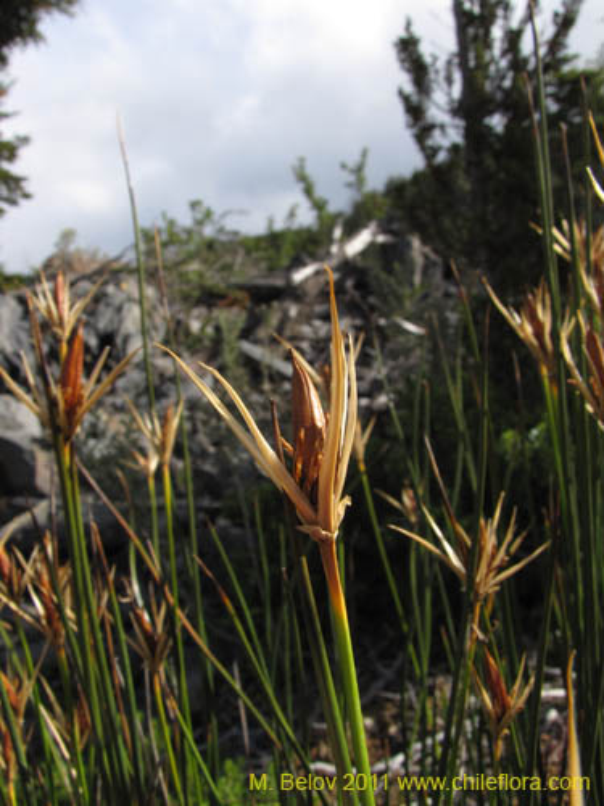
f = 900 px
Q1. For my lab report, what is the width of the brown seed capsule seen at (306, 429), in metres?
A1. I'd say 0.003 m.

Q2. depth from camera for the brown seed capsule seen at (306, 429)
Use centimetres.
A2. It's about 10.2 cm away.

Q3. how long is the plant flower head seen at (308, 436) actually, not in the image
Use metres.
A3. around 0.030 m

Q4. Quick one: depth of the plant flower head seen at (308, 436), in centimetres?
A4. About 10.2 cm from the camera.

